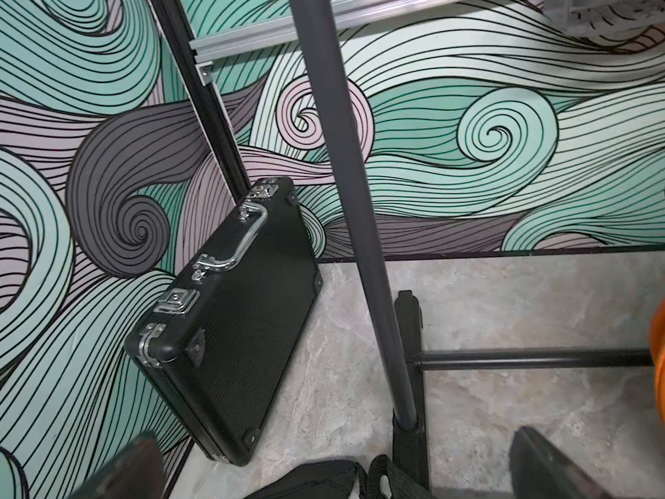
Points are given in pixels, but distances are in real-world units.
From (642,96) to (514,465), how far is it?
580mm

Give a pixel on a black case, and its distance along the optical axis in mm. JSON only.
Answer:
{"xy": [237, 317], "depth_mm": 416}

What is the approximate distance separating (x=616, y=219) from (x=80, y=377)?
0.761m

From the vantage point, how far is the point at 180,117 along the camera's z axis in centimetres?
56.4

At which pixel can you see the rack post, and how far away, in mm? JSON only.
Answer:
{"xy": [344, 151], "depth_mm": 232}

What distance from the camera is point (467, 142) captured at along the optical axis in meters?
0.565

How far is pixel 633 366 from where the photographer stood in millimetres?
434

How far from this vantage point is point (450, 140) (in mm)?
570

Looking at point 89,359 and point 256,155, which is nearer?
point 89,359

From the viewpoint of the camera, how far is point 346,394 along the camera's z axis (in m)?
0.501

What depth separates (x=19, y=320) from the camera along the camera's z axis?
351 millimetres

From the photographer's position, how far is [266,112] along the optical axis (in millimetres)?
608

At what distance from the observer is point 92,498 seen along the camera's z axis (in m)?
0.071

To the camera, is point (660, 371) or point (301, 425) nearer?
point (660, 371)

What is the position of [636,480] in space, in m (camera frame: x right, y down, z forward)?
(0.289, 0.204, 0.359)

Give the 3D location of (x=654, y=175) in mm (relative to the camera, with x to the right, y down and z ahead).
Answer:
(467, -102, 529)

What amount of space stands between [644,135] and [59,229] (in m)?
0.737

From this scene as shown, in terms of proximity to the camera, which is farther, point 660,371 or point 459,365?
point 459,365

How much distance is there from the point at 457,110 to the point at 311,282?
336 mm
